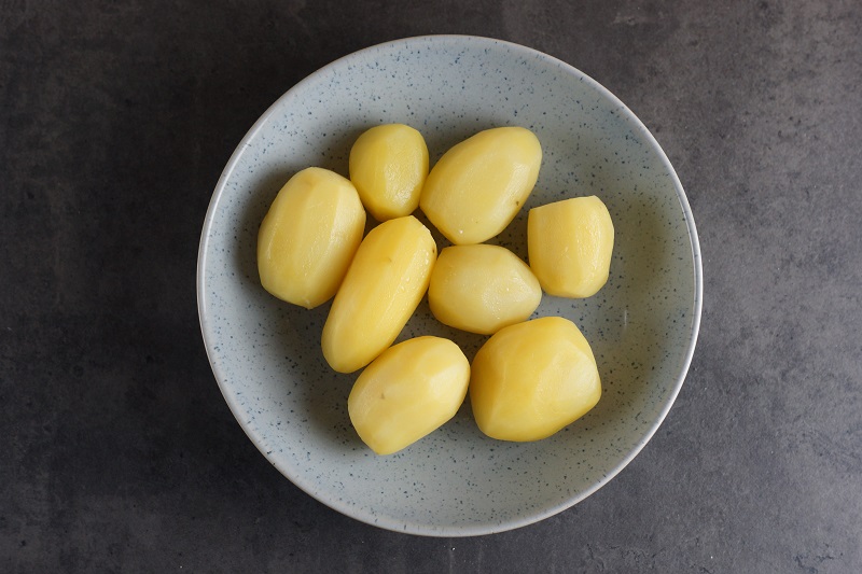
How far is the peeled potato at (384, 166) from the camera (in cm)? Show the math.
Opposite edges: (387, 123), (387, 220)
Real size: about 4.9 cm
Size in the image = 220 - 123 = 97 px
Focal length: about 1800 px
Depth = focal length * real size / size in the image = 1800 * 4.9 / 97 = 90.9 cm
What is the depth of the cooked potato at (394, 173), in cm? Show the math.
Opposite edges: (387, 123), (387, 220)
Real size: about 4.9 cm
Size in the image = 220 - 123 = 97 px
Depth = focal length * real size / size in the image = 1800 * 4.9 / 97 = 90.9 cm
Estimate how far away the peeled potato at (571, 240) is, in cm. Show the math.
Opposite edges: (572, 197), (572, 298)
Real size: about 5.1 cm
Size in the image = 298 - 197 = 101 px
Depth = focal length * real size / size in the image = 1800 * 5.1 / 101 = 90.9 cm
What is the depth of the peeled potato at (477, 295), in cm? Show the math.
Opposite edges: (427, 292), (542, 292)
Real size: about 5.9 cm
Size in the image = 542 - 427 = 115 px
Depth = focal length * real size / size in the image = 1800 * 5.9 / 115 = 92.3 cm
